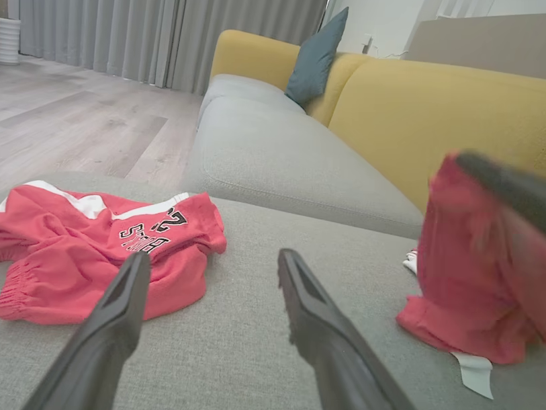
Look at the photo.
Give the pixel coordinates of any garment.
[487, 277]
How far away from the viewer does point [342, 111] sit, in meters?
approximately 1.62 metres
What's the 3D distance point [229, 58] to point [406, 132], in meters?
approximately 2.10 metres
